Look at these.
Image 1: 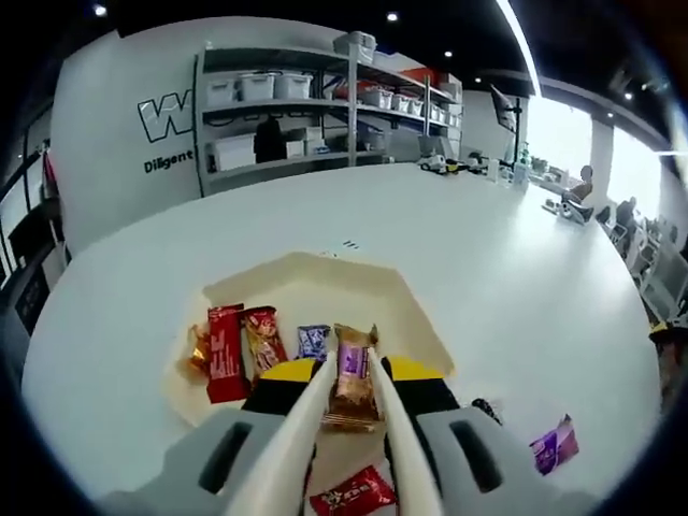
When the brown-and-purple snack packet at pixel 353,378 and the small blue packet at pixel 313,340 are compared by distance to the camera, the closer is the brown-and-purple snack packet.
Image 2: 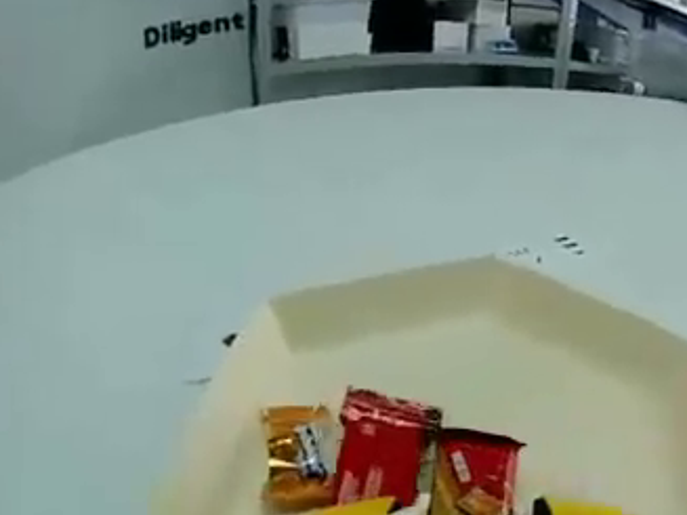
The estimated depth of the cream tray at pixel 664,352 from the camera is 145 mm.
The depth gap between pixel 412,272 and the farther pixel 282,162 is 245 mm.
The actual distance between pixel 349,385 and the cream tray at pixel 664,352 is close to 135 mm.
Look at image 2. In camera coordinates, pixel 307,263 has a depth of 280 mm.
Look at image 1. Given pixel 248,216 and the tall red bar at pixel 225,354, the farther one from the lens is pixel 248,216.
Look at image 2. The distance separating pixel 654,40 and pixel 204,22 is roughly 2620 mm.
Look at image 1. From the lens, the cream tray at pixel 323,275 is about 225 mm away.
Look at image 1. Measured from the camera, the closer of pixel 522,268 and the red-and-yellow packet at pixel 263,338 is the red-and-yellow packet at pixel 263,338.
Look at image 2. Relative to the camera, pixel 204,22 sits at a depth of 1921 mm.
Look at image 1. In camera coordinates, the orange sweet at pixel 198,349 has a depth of 131 mm.
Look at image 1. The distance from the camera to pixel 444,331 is 183 mm.
